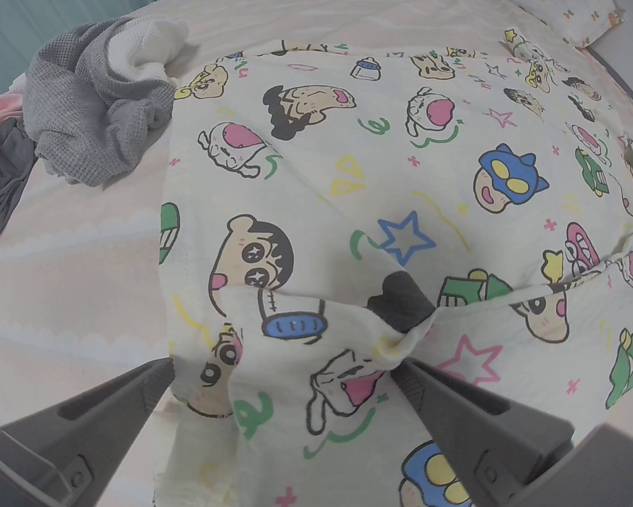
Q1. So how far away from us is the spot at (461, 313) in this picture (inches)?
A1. Around 3.6 in.

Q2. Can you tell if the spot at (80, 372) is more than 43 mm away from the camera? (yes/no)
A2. yes

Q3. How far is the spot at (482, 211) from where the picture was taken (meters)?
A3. The camera is 0.115 m from the spot at (482, 211).

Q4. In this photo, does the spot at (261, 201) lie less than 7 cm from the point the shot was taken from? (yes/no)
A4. no

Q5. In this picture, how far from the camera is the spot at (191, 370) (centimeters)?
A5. About 8.5 cm from the camera.

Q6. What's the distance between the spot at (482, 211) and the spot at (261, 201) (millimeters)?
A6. Close to 119 mm.

